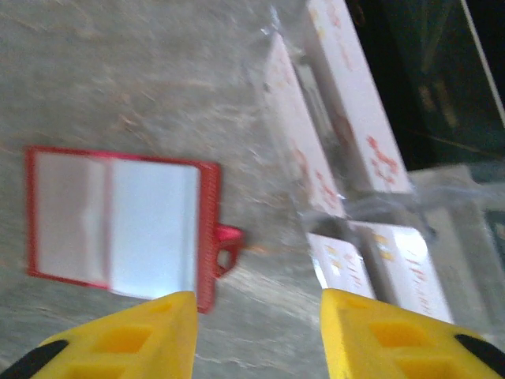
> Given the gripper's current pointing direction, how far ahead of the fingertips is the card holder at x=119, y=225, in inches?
The card holder at x=119, y=225 is 5 inches ahead.
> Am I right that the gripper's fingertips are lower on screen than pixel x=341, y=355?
No.
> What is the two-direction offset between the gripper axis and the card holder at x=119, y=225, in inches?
Go 4 inches left and 2 inches down.
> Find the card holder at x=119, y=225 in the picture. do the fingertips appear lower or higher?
The fingertips are lower in the picture.
